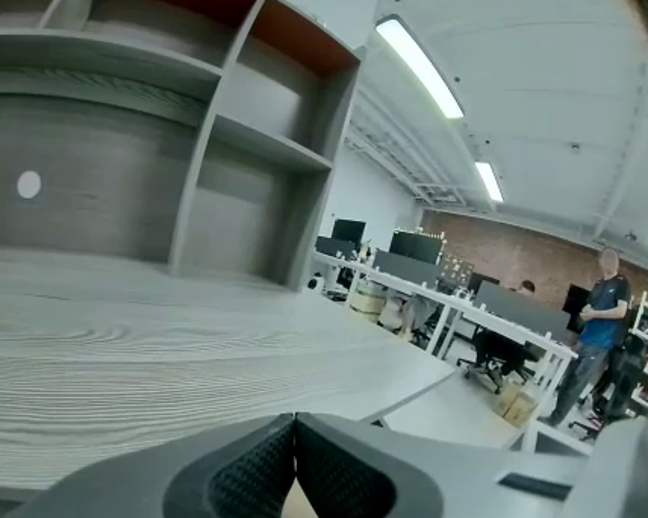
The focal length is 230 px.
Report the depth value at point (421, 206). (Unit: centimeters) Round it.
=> The depth is 509 cm.
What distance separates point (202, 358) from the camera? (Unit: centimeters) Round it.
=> It's 14 cm away.
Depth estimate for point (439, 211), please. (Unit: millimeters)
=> I'd say 4942 mm.
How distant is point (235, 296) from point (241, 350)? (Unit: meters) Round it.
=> They're about 0.16 m apart.
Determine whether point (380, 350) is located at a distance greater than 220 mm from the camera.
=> Yes
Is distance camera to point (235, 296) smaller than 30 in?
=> Yes
